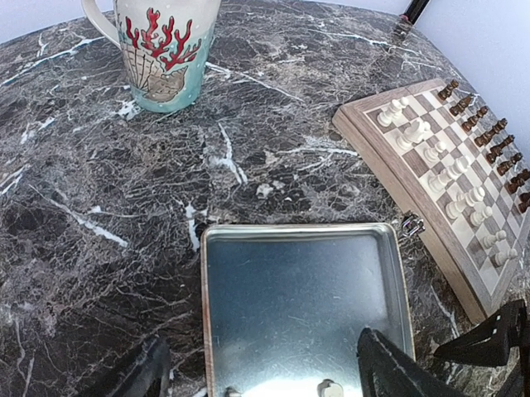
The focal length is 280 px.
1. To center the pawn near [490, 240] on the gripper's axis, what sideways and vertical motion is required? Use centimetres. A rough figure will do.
right by 26cm, down by 5cm
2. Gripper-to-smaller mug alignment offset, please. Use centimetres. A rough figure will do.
left by 7cm, up by 12cm
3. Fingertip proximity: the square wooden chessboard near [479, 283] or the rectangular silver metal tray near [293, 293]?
the rectangular silver metal tray
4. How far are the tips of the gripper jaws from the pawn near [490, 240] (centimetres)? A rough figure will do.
30cm
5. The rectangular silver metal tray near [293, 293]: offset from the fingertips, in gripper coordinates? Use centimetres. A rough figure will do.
right by 2cm, down by 6cm, forward by 10cm
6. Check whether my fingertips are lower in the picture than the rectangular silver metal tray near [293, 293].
yes
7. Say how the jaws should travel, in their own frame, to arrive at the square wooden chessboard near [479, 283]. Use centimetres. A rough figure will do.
right by 23cm, down by 8cm, forward by 11cm
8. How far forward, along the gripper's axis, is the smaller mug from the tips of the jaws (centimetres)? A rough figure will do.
15cm
